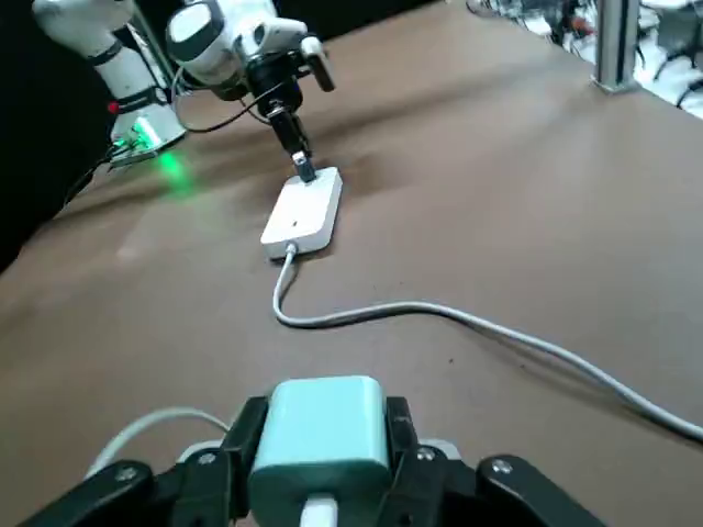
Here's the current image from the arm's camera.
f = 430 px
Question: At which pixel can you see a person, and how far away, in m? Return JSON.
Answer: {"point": null, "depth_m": null}

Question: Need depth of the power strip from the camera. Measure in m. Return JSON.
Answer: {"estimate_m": 0.571}

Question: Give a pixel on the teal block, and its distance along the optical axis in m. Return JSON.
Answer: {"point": [321, 429], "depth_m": 0.127}

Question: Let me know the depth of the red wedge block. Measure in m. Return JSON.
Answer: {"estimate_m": null}

